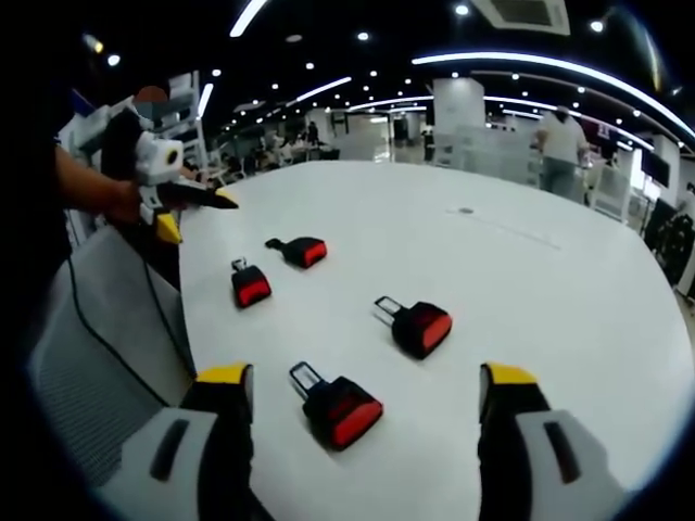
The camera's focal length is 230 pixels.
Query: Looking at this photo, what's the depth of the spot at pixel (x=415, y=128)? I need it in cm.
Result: approximately 512.4 cm
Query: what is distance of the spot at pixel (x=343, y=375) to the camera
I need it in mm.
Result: approximately 195 mm
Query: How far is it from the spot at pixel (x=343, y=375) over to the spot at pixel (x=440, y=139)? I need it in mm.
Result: approximately 3271 mm
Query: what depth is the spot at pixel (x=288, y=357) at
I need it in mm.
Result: approximately 216 mm
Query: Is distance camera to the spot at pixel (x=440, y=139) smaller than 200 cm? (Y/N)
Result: N
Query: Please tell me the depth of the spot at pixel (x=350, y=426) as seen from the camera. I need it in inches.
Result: approximately 5.3 in
